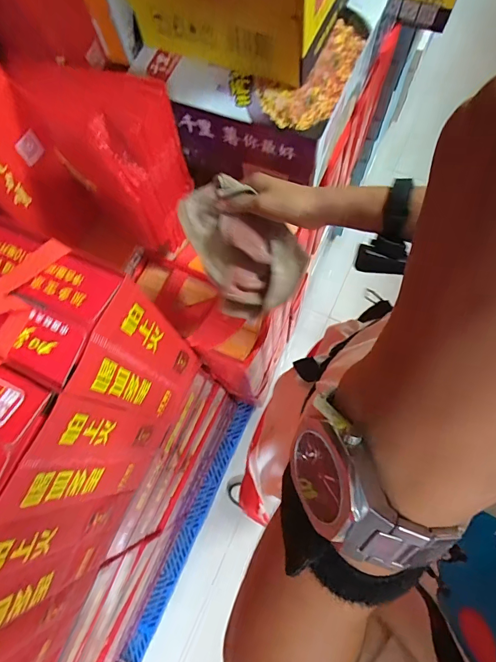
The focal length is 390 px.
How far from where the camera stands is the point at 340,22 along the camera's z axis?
60.5cm

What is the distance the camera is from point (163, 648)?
1.615 meters

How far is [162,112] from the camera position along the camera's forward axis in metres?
0.522

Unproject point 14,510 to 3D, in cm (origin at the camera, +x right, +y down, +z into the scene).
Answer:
(-22.0, 16.9, 37.0)

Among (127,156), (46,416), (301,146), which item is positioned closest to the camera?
(46,416)

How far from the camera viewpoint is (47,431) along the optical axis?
1.222ft

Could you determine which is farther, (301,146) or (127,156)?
(301,146)

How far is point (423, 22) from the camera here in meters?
0.805

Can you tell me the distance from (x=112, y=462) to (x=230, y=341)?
28.8 cm

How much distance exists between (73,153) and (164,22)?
0.240 metres

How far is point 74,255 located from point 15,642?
0.486m

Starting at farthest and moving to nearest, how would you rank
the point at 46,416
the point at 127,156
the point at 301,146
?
the point at 301,146, the point at 127,156, the point at 46,416

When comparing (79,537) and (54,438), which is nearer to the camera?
(54,438)

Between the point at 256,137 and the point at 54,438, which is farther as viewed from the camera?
the point at 256,137

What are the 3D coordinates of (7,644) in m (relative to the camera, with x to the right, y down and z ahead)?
(-0.292, 0.381, 0.477)

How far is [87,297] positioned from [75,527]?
1.066 feet

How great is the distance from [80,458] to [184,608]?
60.53 inches

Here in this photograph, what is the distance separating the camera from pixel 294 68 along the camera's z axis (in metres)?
0.555

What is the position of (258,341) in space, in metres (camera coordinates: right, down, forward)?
(0.020, 0.019, 0.756)

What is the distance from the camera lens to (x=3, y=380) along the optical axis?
0.374 metres

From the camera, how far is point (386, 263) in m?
0.469

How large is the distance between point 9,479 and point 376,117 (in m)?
1.256

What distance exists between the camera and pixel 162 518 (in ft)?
3.447
